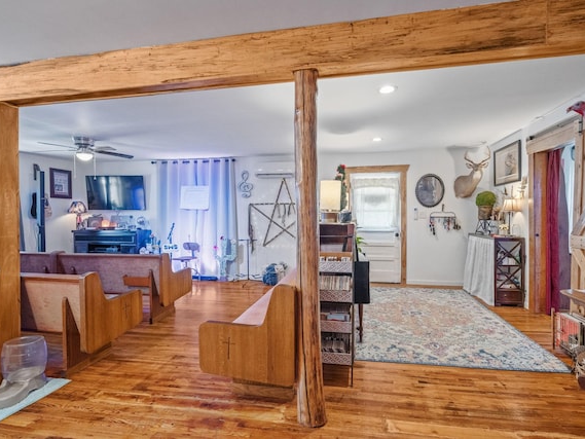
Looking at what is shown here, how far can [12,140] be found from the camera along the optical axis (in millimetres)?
2581

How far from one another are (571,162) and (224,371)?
4.36 m

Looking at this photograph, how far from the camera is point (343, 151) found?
566 centimetres

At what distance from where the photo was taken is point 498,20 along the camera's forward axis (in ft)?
5.32

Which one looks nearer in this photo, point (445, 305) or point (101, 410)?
point (101, 410)

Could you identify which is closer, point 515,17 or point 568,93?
point 515,17

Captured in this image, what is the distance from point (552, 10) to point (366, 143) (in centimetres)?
340

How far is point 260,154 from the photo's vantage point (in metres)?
6.05

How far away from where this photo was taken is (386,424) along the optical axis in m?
1.90

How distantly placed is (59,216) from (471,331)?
725 centimetres

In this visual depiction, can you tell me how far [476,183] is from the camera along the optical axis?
5.01 m

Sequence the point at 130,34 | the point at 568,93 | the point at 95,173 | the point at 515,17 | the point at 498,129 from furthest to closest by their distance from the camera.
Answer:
the point at 95,173 → the point at 498,129 → the point at 568,93 → the point at 130,34 → the point at 515,17

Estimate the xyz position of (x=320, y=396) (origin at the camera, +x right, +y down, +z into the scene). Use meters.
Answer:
(0.17, 1.08, 1.94)

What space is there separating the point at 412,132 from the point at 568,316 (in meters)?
2.71

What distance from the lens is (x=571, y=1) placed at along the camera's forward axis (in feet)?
5.11

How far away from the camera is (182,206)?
639cm

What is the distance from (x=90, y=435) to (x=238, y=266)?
14.3 ft

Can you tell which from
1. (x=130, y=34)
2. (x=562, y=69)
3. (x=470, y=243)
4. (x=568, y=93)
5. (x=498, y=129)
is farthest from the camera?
(x=470, y=243)

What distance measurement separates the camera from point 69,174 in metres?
6.70

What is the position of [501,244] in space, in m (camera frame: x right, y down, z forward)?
(2.81, 0.33, 4.15)

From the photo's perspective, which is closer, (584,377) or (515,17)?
(515,17)

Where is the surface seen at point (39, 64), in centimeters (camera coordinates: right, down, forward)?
(-182, -112, 239)

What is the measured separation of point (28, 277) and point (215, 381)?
5.91 ft
